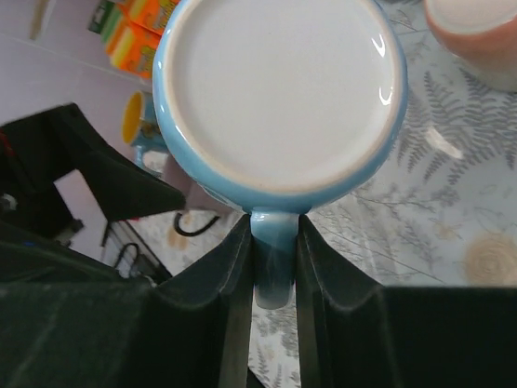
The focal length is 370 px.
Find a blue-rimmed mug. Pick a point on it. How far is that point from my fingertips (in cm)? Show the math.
Where the fingertips would meet: at (275, 220), depth ~ 14.9 cm
Blue-rimmed mug: at (280, 73), depth ~ 11.0 cm
Forward = object depth - fingertip depth = 11.0 - 14.9 = -3.9 cm
Right of the fingertips ~ 0.2 cm
Down from the fingertips ~ -4.9 cm
Distance = sqrt(forward**2 + right**2 + down**2) = sqrt((-3.9)**2 + 0.2**2 + (-4.9)**2) = 6.3 cm
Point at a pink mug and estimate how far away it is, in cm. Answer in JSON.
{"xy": [500, 2], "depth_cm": 20.3}
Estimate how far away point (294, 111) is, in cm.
10.9
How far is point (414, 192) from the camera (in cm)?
32.0
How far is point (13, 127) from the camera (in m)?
0.243
